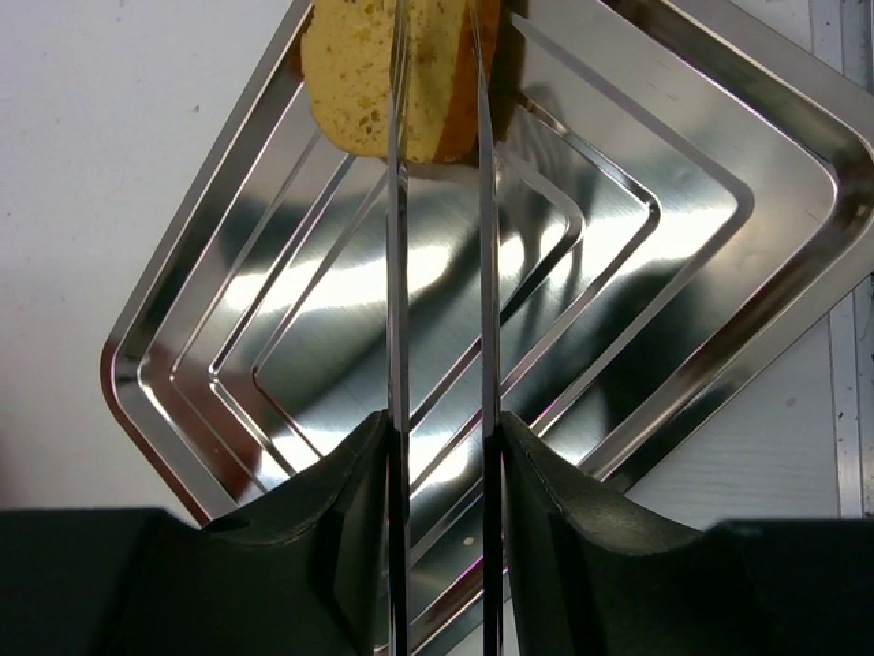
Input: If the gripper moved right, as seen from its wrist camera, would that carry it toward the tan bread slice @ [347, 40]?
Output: no
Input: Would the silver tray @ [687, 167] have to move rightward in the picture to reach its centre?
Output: no
